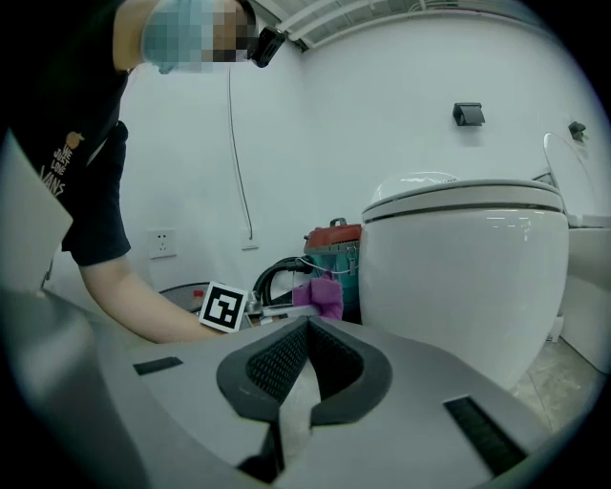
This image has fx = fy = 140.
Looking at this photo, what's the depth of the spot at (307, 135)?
102.0 centimeters
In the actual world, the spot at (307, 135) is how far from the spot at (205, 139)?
84.3 centimeters
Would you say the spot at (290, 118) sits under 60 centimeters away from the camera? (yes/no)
no
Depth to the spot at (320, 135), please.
99.5 centimeters
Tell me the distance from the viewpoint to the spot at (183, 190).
41.6 centimeters
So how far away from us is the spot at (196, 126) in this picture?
41.1 centimeters
